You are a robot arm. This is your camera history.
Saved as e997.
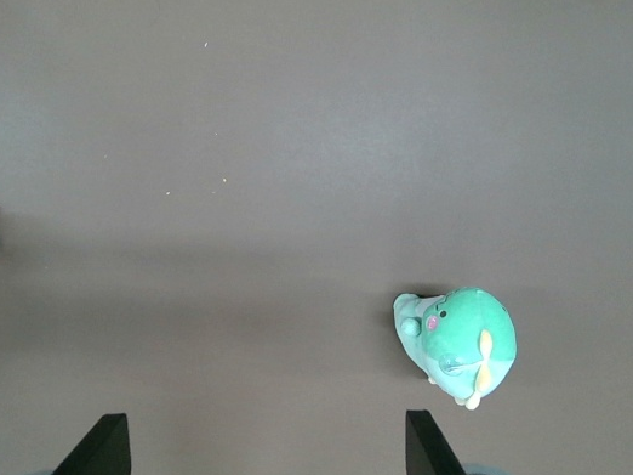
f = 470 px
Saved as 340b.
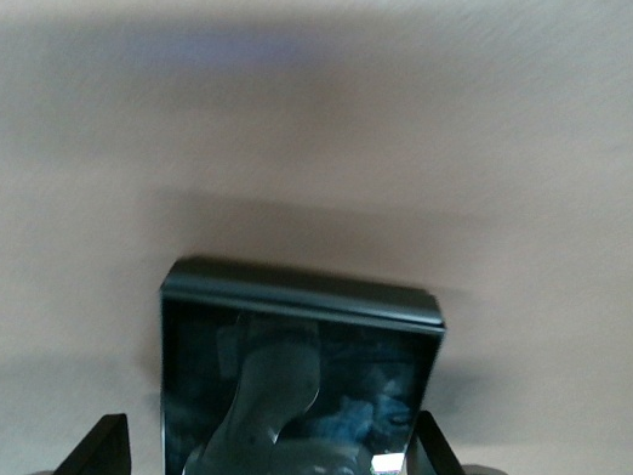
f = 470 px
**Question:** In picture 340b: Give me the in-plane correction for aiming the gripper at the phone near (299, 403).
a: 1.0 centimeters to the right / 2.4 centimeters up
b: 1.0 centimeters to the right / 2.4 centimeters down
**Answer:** a

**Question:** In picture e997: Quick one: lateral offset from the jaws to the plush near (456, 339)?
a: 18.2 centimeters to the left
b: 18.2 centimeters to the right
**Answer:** b

